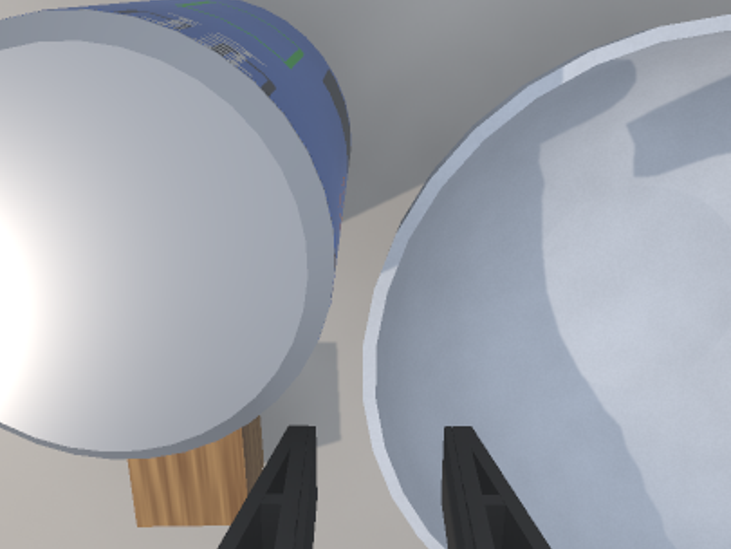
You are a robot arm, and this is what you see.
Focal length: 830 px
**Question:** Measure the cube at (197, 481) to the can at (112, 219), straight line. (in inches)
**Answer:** It's about 4.9 inches.

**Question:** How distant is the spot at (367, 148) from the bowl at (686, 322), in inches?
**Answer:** Looks like 4.2 inches.

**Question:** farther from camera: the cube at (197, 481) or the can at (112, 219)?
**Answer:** Looks like the cube.

